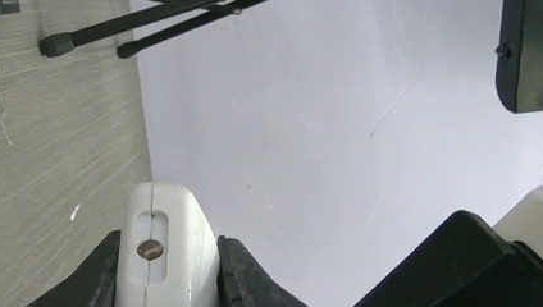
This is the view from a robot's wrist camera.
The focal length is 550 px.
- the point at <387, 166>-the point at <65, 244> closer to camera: point at <65, 244>
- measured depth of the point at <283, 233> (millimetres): 831
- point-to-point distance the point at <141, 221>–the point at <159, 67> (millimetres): 681
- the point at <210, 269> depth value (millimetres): 111
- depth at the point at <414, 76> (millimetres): 785
